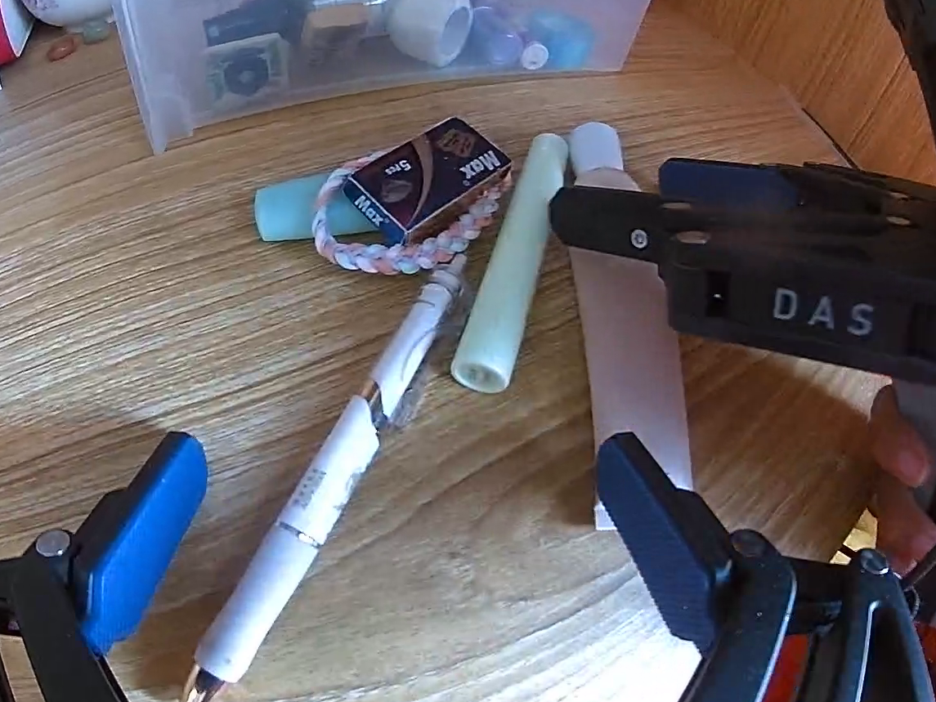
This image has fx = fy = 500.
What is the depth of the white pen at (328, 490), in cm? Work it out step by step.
Physical size: about 1.2 cm
Opposite edges: (303, 475), (348, 503)
Size in pixels = sqrt((348 - 303)^2 + (503 - 475)^2) = 53 px
Distance from the camera = focal length * physical size / size in pixels = 500 * 1.2 / 53 = 11.3 cm
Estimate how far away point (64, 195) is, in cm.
16.6
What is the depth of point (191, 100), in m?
0.17
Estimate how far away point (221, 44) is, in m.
0.16
